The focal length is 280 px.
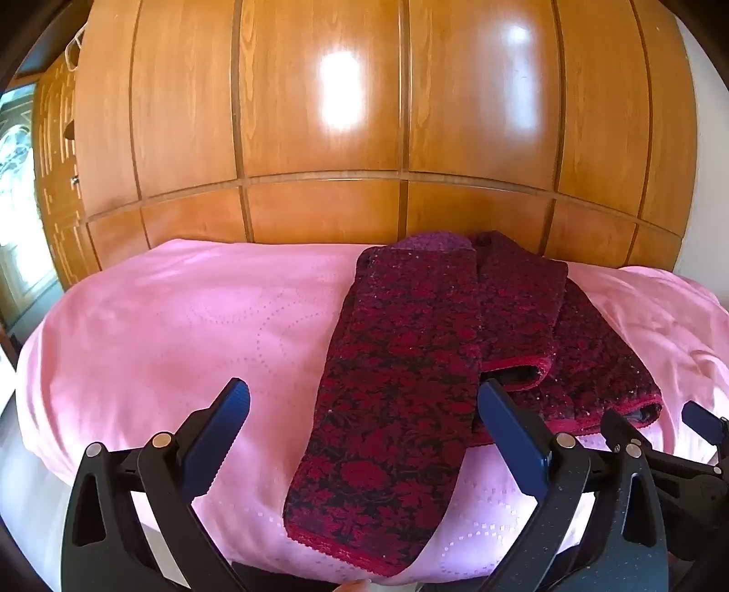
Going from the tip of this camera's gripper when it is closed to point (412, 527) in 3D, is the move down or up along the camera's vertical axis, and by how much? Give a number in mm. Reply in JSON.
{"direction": "down", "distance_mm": 84}

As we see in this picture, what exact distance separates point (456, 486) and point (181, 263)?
0.57 meters

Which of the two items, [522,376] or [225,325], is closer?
[522,376]

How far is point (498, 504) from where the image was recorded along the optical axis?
0.454ft

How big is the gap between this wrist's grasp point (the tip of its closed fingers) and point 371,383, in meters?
0.06

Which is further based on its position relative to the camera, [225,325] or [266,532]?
[225,325]

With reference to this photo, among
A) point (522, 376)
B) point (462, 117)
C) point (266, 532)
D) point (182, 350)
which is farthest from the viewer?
point (462, 117)

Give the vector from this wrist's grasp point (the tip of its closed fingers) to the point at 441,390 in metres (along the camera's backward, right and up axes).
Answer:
(-0.047, 0.051, -0.022)

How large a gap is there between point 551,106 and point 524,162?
145mm

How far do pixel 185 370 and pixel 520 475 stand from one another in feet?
0.99

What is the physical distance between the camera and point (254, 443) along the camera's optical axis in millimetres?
189

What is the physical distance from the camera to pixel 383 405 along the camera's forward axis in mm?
174

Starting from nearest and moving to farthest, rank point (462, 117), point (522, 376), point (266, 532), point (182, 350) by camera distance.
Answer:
point (266, 532)
point (522, 376)
point (182, 350)
point (462, 117)

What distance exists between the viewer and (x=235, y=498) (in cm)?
14.8

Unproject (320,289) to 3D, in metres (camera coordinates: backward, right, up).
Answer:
(-0.382, -0.060, 0.021)

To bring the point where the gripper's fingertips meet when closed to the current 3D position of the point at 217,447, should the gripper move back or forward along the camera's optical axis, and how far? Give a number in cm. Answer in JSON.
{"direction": "back", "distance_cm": 5.7}

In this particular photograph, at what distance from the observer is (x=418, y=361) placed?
0.652 feet

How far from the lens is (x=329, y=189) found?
47.9 centimetres

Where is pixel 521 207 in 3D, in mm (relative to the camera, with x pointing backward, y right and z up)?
(-487, 322, 200)

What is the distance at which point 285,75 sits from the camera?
1.092 feet

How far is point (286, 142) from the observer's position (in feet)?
1.35

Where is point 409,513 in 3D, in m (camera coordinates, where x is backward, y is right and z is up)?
(-0.120, 0.024, -0.112)

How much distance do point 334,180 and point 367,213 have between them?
0.09m

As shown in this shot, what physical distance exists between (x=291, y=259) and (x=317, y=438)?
0.36 m

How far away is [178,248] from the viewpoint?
0.51 metres

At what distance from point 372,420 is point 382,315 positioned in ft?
0.34

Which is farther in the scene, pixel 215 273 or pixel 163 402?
pixel 215 273
